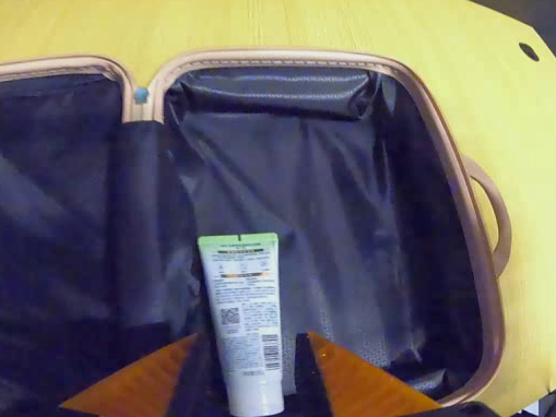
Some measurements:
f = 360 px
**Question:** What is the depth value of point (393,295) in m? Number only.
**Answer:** 0.259

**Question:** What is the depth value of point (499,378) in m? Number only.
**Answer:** 0.276

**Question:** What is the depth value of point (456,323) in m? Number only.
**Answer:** 0.227

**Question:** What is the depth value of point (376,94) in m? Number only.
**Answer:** 0.287

